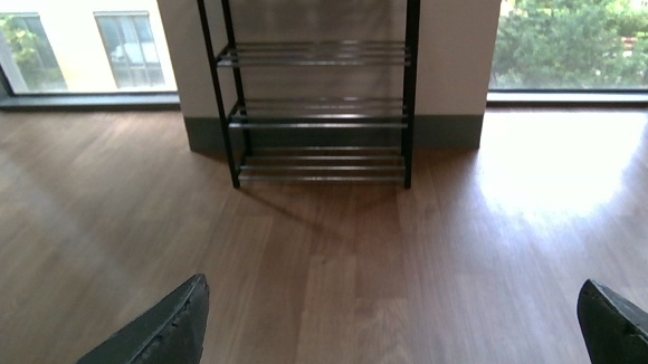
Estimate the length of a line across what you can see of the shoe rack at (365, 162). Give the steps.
True size ≈ 52.6 cm
Opposite edges: (209, 68), (416, 68)
Size in the image = 416 - 209 = 207 px
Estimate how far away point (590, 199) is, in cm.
116.9
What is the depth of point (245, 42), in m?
1.228
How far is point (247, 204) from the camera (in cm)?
116.8
